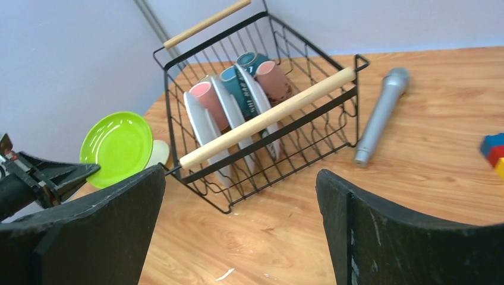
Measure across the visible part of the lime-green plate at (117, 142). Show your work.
Physical size ~ 14.9 cm
Edge pixels: (83, 163), (151, 130)
Size in pixels = sqrt((151 - 83)**2 + (163 - 130)**2) = 76 px
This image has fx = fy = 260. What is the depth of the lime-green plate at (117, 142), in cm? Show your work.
Depth = focal length * physical size / size in pixels = 260 * 14.9 / 76 = 51.0 cm
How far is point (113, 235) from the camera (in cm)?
9.5
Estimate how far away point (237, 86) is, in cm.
56.4
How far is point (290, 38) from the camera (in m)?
0.717
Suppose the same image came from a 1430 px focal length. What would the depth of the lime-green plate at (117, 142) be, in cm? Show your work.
Depth = focal length * physical size / size in pixels = 1430 * 14.9 / 76 = 280.4 cm
